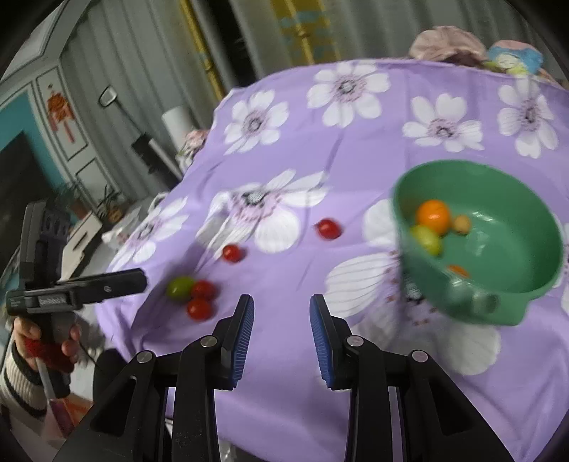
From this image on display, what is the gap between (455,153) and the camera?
1.102 ft

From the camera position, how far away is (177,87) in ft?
3.294

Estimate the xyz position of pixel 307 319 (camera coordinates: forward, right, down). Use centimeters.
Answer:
(20.8, 2.4, 7.5)

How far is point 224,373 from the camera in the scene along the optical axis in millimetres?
66

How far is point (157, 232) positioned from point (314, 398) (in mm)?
457

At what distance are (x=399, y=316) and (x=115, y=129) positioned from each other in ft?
7.655

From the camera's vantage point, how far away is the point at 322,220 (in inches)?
11.02

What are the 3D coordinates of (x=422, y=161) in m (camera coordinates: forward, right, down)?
(0.335, 0.265, -0.157)

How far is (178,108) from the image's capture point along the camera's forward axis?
3.286 feet

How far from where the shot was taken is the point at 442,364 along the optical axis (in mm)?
126

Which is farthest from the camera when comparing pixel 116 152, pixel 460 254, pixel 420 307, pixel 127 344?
pixel 116 152

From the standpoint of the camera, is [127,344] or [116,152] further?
[116,152]

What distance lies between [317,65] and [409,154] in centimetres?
44.9

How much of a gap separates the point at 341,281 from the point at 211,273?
0.179 meters

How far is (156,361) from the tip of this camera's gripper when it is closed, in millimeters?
82

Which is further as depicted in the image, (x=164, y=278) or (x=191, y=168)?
(x=191, y=168)

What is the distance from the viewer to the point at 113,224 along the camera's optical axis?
1.768 meters

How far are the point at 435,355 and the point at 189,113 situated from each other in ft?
4.998

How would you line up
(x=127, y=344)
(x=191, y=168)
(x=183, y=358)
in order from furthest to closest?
(x=191, y=168) → (x=127, y=344) → (x=183, y=358)

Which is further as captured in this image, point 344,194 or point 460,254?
point 344,194

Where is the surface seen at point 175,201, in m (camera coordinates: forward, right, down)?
(0.521, -0.283, -0.112)

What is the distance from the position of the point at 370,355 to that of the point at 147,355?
0.273ft

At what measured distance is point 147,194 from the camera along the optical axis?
1.919m

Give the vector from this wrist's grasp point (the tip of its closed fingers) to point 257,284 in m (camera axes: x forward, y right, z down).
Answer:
(0.133, -0.032, 0.012)

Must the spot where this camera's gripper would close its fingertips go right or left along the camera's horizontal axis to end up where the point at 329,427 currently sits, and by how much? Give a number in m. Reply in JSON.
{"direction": "right", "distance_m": 0.033}

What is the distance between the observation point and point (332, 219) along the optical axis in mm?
275

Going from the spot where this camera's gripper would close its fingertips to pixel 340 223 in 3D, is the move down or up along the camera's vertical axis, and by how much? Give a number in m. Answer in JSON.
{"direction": "up", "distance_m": 0.065}
